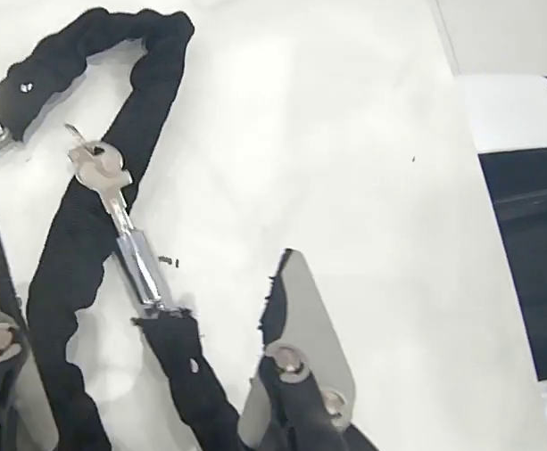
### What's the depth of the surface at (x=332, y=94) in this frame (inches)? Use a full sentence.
The distance between the camera and the surface at (x=332, y=94) comes out to 11.3 in.

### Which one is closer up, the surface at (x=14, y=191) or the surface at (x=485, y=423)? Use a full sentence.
Of the surface at (x=14, y=191) and the surface at (x=485, y=423), the one in front from the camera's view is the surface at (x=14, y=191).

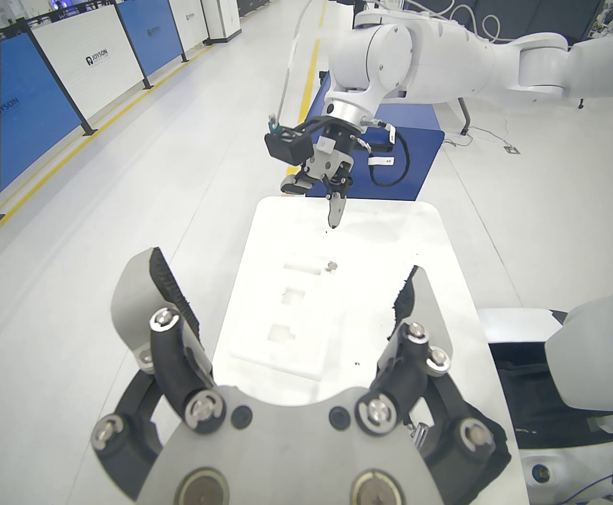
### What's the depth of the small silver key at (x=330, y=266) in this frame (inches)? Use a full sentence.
The distance between the camera and the small silver key at (x=330, y=266) comes out to 23.3 in.

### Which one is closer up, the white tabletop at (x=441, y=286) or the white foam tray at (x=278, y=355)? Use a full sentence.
Of the white tabletop at (x=441, y=286) and the white foam tray at (x=278, y=355), the one in front from the camera's view is the white foam tray.

